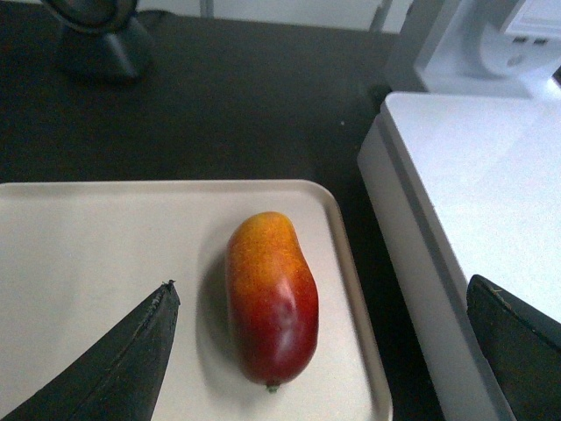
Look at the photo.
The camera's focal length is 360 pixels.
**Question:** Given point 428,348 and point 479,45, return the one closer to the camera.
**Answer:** The closer one is point 428,348.

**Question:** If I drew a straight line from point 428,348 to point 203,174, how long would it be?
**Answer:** Best guess: 236 millimetres.

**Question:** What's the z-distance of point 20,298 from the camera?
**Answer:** Close to 244 millimetres.

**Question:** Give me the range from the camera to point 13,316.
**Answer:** Looks like 237 millimetres.

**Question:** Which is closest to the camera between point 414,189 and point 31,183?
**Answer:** Point 414,189 is nearer.

